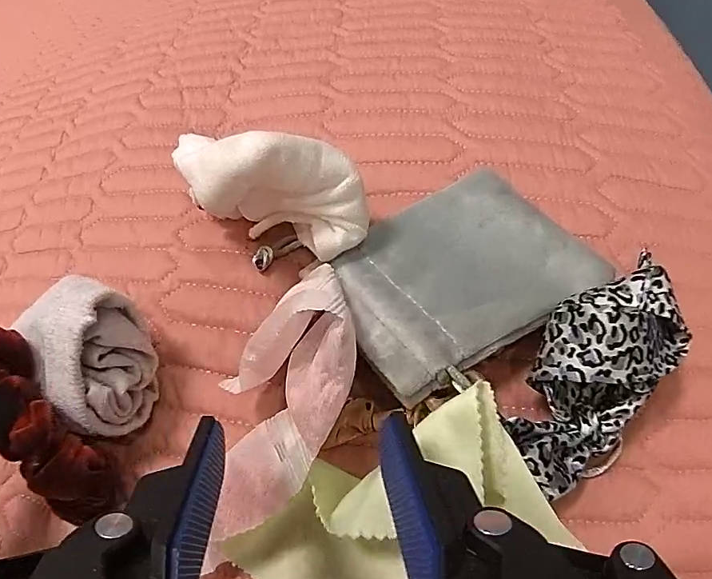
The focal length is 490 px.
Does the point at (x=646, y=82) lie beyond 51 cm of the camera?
no
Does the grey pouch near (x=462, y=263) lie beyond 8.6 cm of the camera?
yes
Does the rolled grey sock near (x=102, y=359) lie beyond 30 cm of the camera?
no
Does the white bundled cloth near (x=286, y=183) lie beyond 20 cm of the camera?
no
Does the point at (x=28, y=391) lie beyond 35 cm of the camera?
no
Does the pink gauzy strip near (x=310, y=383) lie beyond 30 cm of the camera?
no
